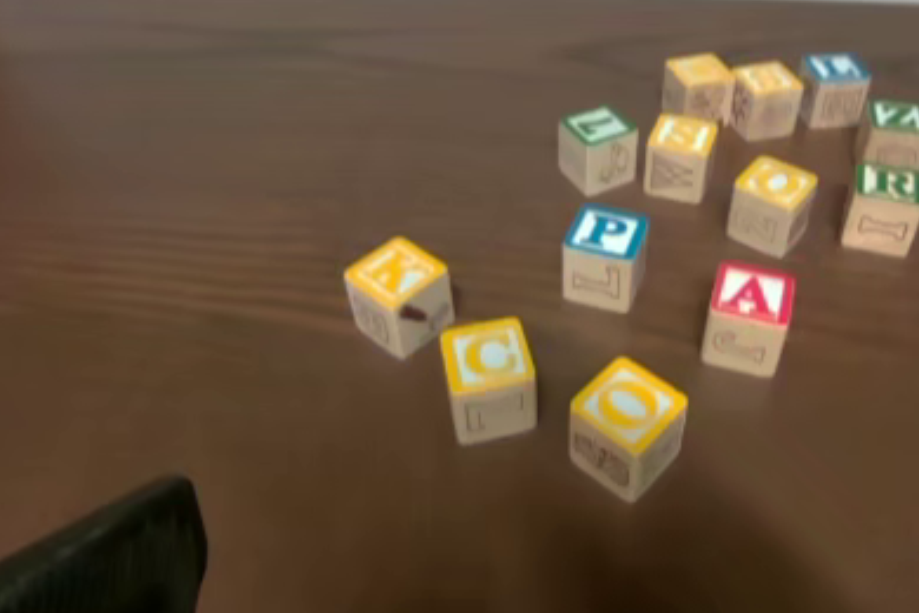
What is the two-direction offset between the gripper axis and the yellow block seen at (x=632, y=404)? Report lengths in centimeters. 2.3 centimeters right, 8.5 centimeters down
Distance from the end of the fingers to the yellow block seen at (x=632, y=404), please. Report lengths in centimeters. 16.2 centimeters
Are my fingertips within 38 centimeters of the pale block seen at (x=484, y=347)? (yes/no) yes
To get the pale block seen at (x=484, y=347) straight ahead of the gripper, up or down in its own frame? down
